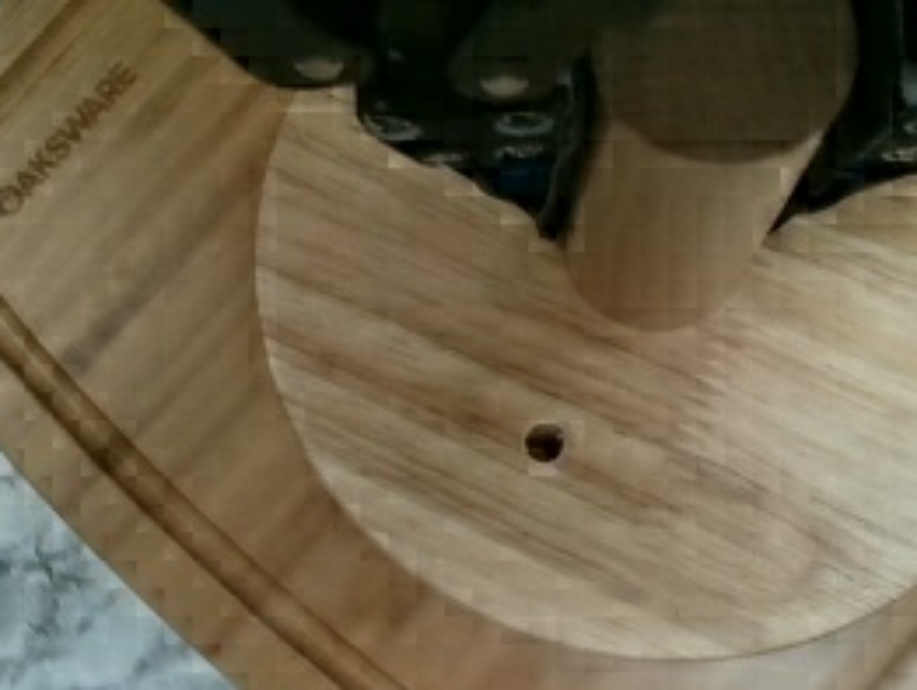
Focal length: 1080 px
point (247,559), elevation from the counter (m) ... 0.02
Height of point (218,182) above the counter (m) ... 0.02
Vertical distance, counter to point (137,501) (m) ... 0.02
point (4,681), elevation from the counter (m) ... 0.00
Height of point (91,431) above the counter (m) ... 0.02
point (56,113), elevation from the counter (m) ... 0.02
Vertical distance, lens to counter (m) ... 0.28
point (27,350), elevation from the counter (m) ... 0.02
